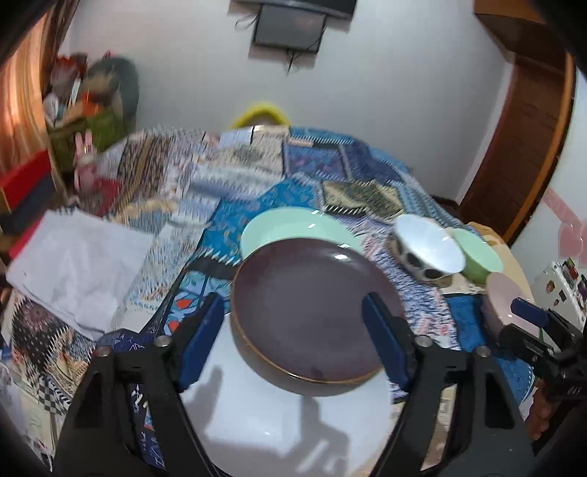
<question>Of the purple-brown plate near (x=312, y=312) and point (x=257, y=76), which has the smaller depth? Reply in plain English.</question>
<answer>Of point (x=257, y=76) and the purple-brown plate near (x=312, y=312), the one nearer the lens is the purple-brown plate near (x=312, y=312).</answer>
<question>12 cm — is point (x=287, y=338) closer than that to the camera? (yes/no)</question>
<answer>No</answer>
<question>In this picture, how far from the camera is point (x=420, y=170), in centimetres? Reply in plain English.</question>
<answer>Measured from the camera, point (x=420, y=170) is 174.0 cm away.</answer>
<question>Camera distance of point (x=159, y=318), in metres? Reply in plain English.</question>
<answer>Along the camera's viewing axis, point (x=159, y=318) is 0.203 m out.</answer>
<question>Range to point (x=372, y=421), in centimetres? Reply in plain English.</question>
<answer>Point (x=372, y=421) is at a depth of 15.0 cm.</answer>
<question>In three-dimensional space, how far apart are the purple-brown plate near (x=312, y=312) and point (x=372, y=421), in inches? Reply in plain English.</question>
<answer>Point (x=372, y=421) lies at a distance from the purple-brown plate near (x=312, y=312) of about 5.4 in.</answer>
